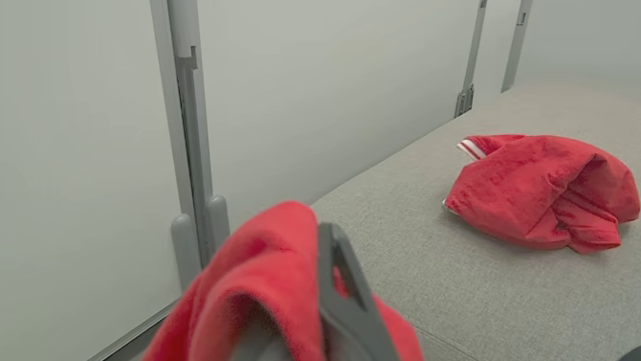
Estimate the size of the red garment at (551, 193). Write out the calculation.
Actual size ≈ 18.6 cm
Endpoints: (461, 173), (639, 213)
Apparent size = √((639 − 461)² + (213 − 173)²) = 182 px
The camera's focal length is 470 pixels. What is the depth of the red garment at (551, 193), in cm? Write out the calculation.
Depth = focal length × actual size ÷ apparent size = 470 × 18.6 ÷ 182 = 48.0 cm
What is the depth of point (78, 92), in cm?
56.5
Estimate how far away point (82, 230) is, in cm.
63.3
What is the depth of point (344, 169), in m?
1.13
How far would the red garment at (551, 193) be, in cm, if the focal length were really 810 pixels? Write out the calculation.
Depth = focal length × actual size ÷ apparent size = 810 × 18.6 ÷ 182 = 82.8 cm
